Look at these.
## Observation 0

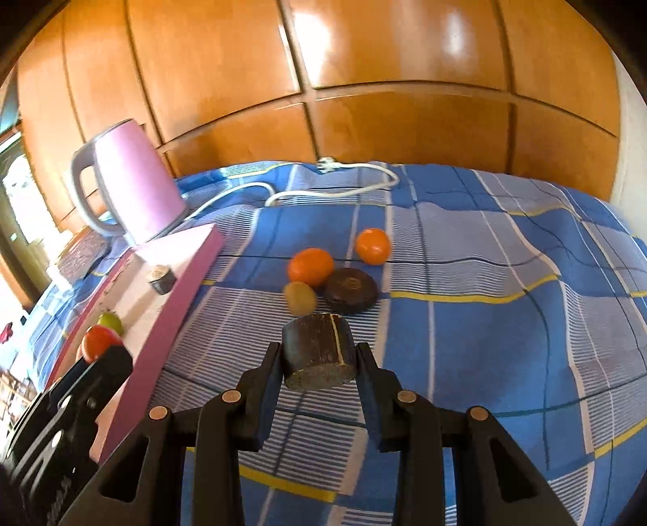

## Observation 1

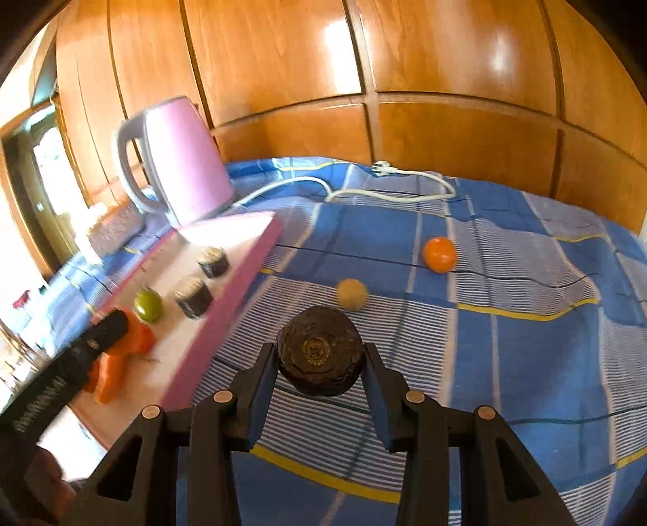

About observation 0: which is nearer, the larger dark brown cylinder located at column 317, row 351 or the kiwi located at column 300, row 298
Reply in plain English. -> I'd say the larger dark brown cylinder.
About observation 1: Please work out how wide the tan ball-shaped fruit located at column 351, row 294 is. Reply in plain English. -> Best guess: 2.6 cm.
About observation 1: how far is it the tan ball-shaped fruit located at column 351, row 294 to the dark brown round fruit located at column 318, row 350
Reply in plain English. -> My estimate is 9.6 cm.
